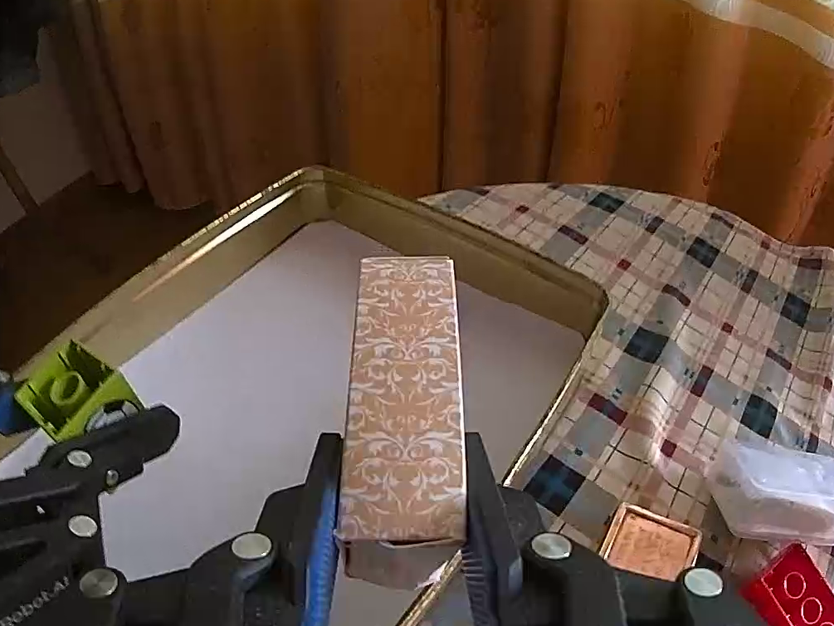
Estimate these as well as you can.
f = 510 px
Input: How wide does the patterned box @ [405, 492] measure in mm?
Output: 24 mm
